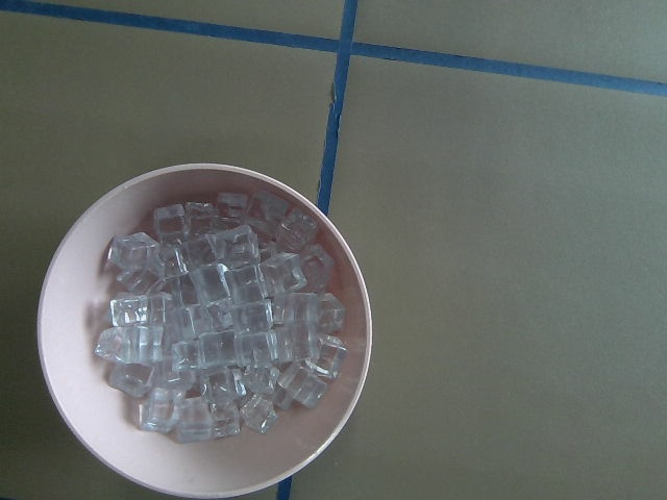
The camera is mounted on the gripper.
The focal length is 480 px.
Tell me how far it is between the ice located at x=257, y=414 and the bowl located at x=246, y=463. 3.5cm
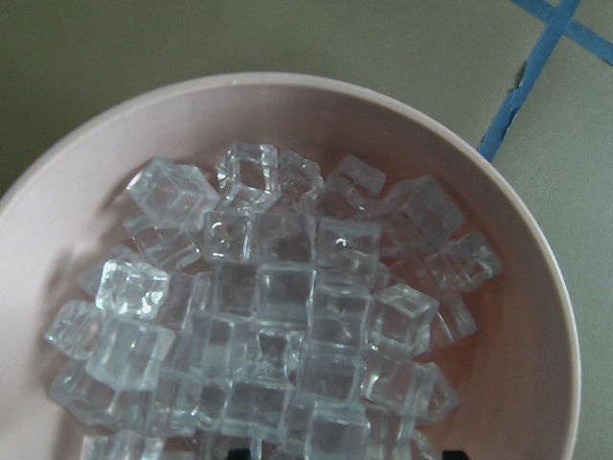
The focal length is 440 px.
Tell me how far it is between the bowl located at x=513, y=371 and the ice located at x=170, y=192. 15.0cm
